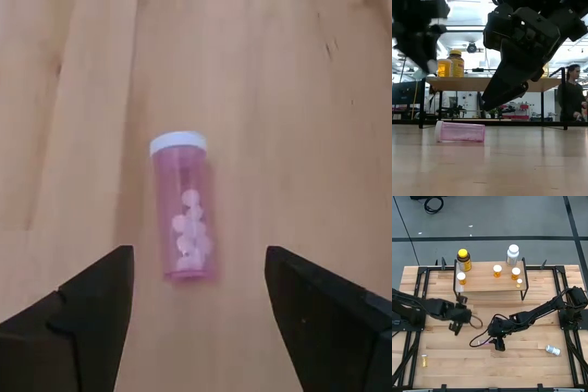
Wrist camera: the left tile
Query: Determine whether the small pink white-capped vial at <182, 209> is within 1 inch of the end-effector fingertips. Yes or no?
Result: no
